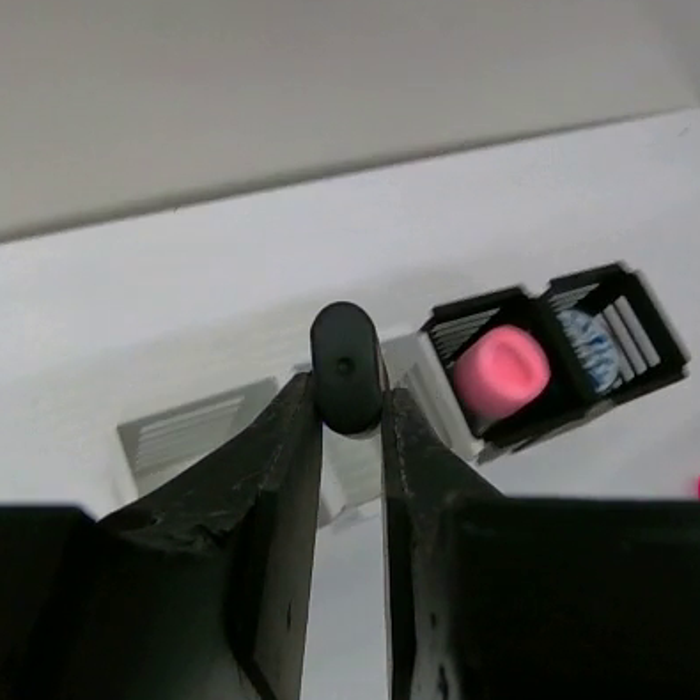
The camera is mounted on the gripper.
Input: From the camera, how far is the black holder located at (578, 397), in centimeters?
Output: 39.5 centimeters.
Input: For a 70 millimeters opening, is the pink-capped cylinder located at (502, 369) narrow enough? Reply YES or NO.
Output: YES.
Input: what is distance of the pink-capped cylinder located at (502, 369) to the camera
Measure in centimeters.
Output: 35.8 centimeters.
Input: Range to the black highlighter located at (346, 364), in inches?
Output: 5.0 inches.
